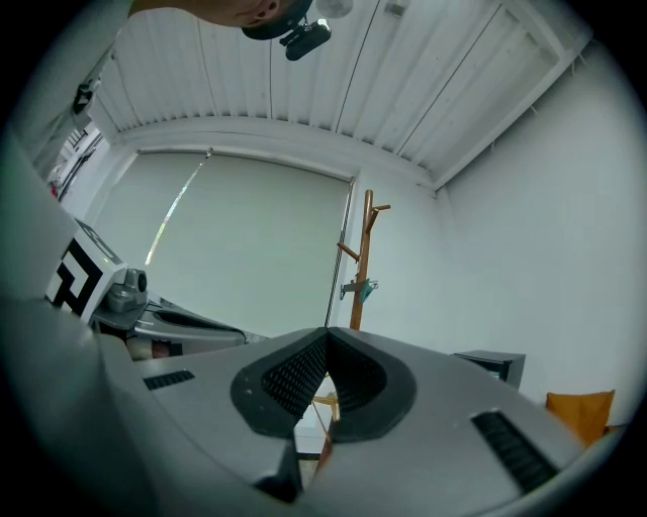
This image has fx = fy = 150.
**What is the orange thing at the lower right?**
It looks like an orange cushion.

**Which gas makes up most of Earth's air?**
Nitrogen

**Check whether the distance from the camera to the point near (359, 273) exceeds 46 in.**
No

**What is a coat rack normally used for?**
It is used for hanging up coats, hats and bags.

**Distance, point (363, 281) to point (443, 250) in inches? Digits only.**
52.6

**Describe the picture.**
A fisheye view looks up from a grey gripper with black pads in a white room, with a covered window, a wooden stand with pegs, and part of a person's head at the top.

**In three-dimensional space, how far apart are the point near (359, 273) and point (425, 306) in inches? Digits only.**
38.7

